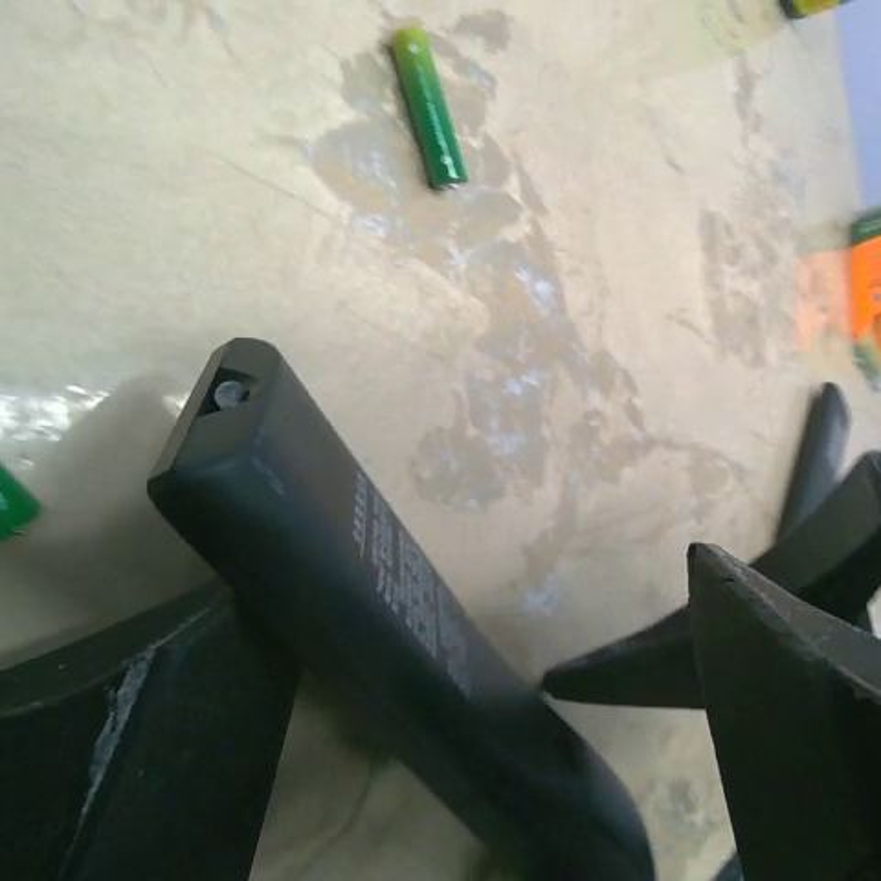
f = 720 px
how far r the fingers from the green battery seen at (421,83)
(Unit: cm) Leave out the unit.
13.8
